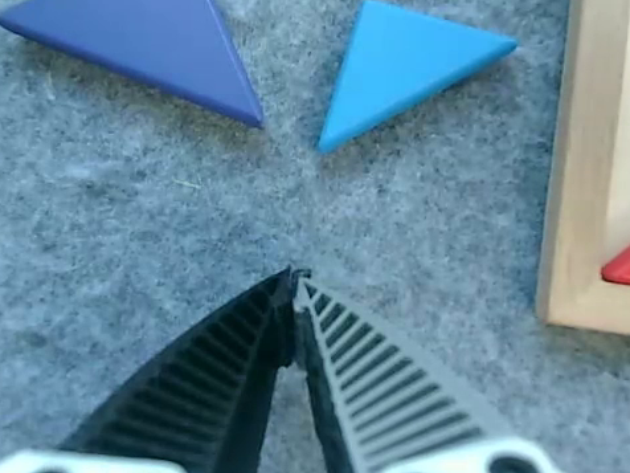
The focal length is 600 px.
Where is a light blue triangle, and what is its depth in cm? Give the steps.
Pixel: (400, 61)
Endpoints: (367, 0), (420, 101)
Size in the image = √((420 - 367)² + (101 - 0)²) = 114 px
Real size ≈ 2.4 cm
Distance from the camera = focal length × real size / size in the image = 600 × 2.4 / 114 = 12.6 cm
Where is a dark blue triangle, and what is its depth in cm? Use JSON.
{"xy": [142, 21], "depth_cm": 13.0}
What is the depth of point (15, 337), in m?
0.136
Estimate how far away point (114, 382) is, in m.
0.134
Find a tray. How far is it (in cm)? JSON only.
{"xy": [572, 147], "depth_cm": 12.3}
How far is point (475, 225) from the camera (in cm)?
13.1
